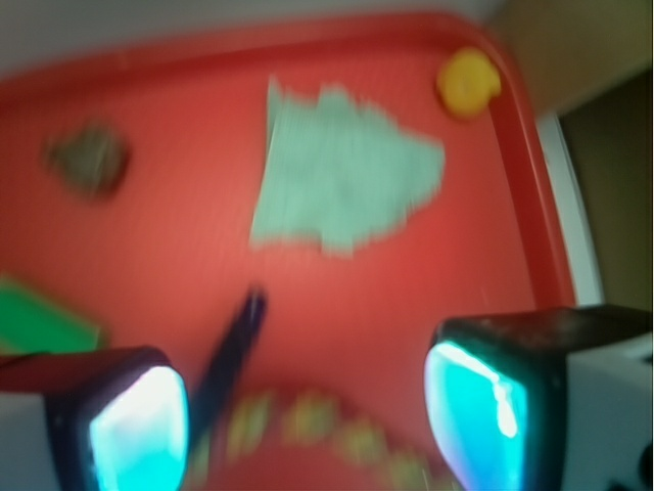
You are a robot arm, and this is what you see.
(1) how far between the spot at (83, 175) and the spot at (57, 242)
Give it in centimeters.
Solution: 4.2 centimeters.
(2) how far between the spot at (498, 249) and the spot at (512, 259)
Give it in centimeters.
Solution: 1.2 centimeters.
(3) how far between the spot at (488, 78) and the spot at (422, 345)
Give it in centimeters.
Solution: 17.6 centimeters.
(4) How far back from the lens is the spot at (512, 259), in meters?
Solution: 0.218 meters.
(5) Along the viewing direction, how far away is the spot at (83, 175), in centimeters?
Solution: 18.8 centimeters.
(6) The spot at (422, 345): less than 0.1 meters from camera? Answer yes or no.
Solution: No.
